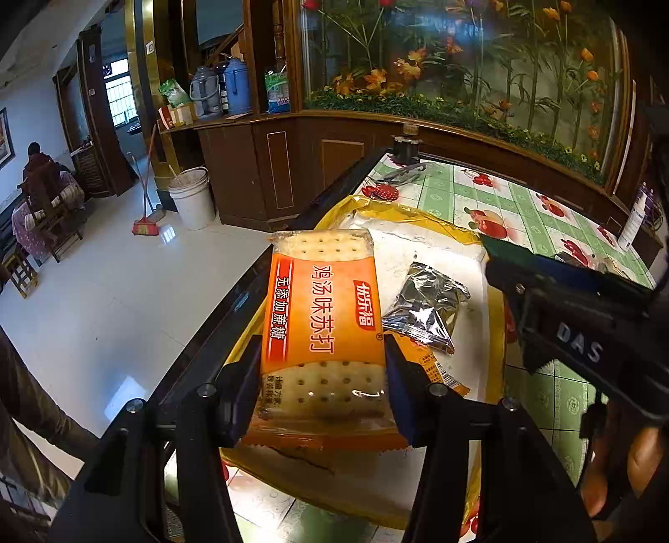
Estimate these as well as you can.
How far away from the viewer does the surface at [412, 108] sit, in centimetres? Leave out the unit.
98.9

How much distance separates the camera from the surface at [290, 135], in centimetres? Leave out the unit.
123.6

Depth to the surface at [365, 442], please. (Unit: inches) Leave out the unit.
3.3

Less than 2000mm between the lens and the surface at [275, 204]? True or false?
true

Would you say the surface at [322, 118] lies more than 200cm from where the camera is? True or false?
false

